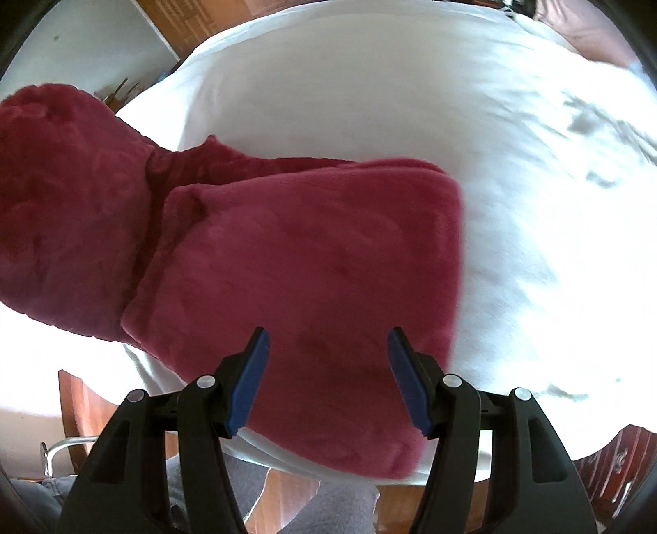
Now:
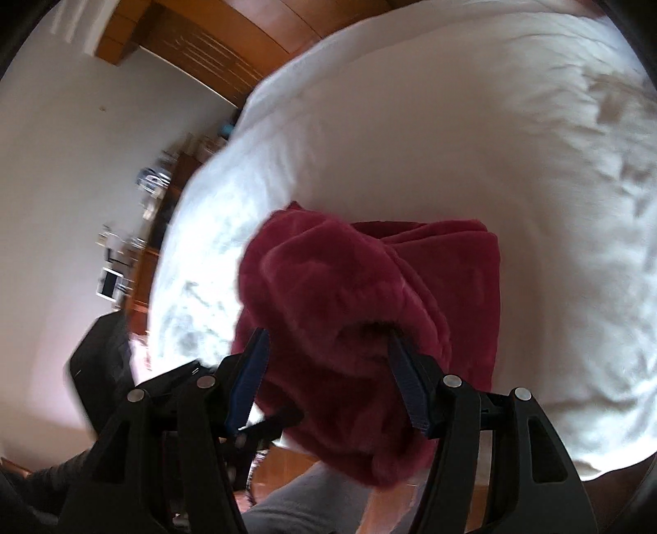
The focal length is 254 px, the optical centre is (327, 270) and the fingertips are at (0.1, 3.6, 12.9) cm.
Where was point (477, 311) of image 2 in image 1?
[437, 273]
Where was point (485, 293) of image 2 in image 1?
[448, 254]
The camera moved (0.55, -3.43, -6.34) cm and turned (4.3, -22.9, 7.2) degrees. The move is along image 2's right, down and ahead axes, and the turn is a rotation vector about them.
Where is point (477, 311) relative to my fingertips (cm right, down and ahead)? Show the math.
Match in image 1: (437, 273)
Lens distortion: too large to triangulate
Depth ≈ 16.8 cm
Right of the camera ≈ 11.4 cm
Down from the camera ≈ 3.2 cm
From the fingertips = (right, down, depth) - fingertips = (11.4, 3.2, 16.8) - (0.1, 3.6, 12.9) = (11.3, -0.4, 3.9) cm
If I closed now, would that point be between the fingertips? no
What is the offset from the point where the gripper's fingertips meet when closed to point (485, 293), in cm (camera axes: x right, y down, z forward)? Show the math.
Match in image 1: (448, 254)
Lens distortion: too large to triangulate
Depth ≈ 16.8 cm
Right of the camera ≈ 12.2 cm
Down from the camera ≈ 1.8 cm
From the fingertips = (right, down, depth) - fingertips = (12.2, 1.8, 16.8) - (0.1, 3.6, 12.9) = (12.1, -1.8, 3.9) cm
If I closed now, would that point be between the fingertips? no
